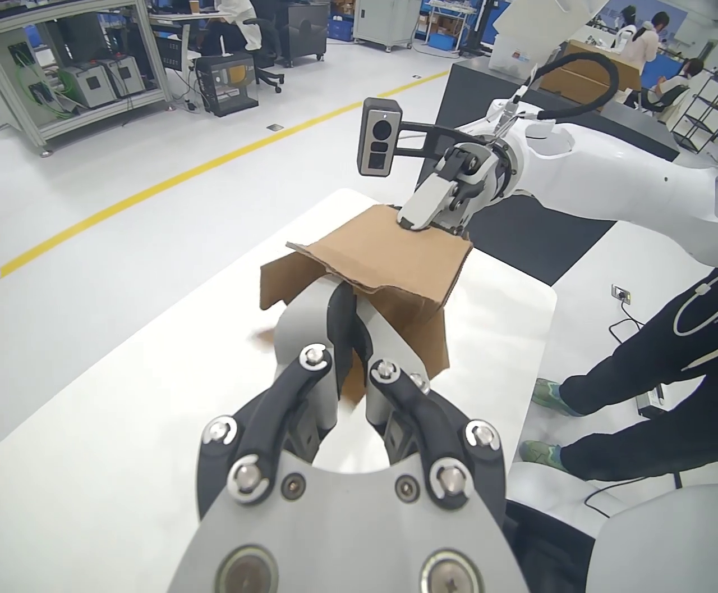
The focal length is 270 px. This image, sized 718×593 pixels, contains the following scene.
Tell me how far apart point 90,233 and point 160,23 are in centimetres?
209.5

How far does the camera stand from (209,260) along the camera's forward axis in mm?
1419

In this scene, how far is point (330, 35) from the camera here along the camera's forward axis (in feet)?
16.14

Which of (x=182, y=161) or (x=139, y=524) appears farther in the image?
(x=182, y=161)

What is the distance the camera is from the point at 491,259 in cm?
62.2

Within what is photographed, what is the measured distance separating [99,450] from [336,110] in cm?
326.0

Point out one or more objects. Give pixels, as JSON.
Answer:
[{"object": "carton", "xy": [393, 270]}]

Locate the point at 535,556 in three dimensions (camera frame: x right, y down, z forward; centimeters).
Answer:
(46.5, 64.3, 60.7)

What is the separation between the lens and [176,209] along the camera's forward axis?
1627 millimetres

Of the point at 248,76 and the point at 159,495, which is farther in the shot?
the point at 248,76

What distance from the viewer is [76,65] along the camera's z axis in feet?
6.02

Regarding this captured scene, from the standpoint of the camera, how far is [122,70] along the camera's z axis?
197.2cm

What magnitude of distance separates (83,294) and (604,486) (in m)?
2.39

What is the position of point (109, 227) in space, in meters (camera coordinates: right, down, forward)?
(-1.413, -0.426, 1.493)

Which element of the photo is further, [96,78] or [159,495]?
[96,78]

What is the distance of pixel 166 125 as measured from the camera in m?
2.25

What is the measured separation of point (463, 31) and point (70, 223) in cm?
733.1

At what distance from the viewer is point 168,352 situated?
42.6cm
